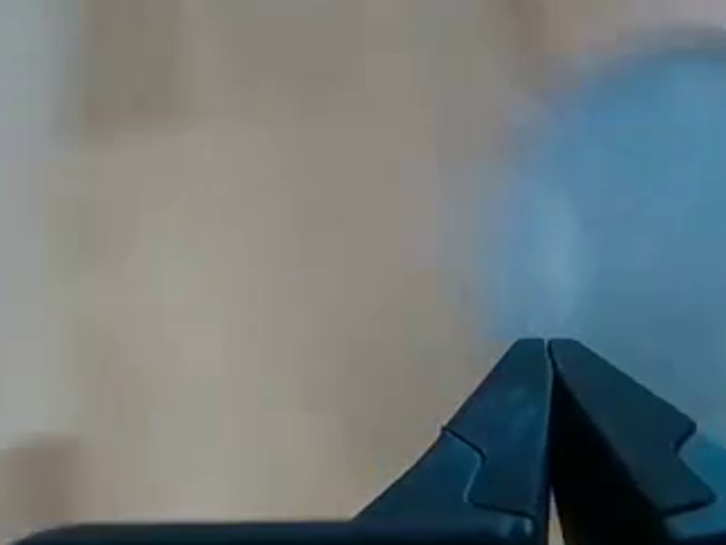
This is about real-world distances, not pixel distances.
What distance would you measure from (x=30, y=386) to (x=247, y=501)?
6.1 cm

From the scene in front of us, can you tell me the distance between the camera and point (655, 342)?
15.1 centimetres

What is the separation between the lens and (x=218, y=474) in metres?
0.17

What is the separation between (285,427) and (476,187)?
2.77 inches

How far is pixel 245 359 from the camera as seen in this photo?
177 mm

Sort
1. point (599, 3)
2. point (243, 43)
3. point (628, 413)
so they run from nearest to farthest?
1. point (628, 413)
2. point (599, 3)
3. point (243, 43)

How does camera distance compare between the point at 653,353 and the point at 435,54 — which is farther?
the point at 435,54

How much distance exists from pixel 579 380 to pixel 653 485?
0.083 feet

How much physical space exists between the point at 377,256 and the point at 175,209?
0.05 metres

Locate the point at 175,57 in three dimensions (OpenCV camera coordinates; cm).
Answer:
(-4.8, -5.6, 19.8)

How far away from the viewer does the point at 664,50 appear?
167 millimetres

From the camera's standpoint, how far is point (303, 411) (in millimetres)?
172

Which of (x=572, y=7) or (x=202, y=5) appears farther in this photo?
(x=202, y=5)

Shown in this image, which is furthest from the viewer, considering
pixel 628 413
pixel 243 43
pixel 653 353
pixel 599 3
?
pixel 243 43

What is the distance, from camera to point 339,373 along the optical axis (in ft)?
0.56

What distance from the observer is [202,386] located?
178 mm

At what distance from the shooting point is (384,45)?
0.606 feet

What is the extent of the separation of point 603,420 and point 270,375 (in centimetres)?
11.1

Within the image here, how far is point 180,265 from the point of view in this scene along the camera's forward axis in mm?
186

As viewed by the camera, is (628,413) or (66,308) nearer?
(628,413)

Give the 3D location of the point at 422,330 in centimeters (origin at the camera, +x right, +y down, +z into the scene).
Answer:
(1.4, 1.3, 16.8)

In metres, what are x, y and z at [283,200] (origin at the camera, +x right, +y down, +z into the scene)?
(-0.019, -0.018, 0.183)

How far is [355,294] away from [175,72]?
0.08m
